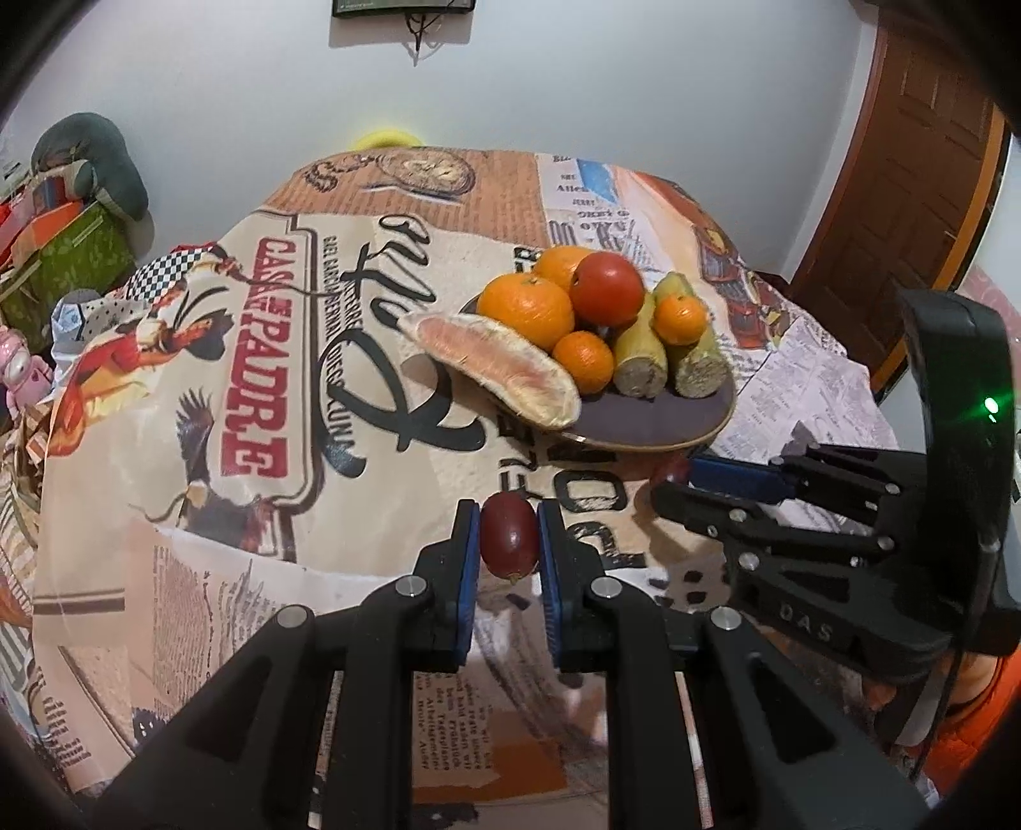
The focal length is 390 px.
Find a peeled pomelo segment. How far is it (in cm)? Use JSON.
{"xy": [480, 347], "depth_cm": 20.0}
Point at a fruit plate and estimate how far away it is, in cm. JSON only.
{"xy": [618, 422], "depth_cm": 21.5}
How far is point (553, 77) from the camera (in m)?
0.894
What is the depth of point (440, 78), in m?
0.832
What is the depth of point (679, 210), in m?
0.463
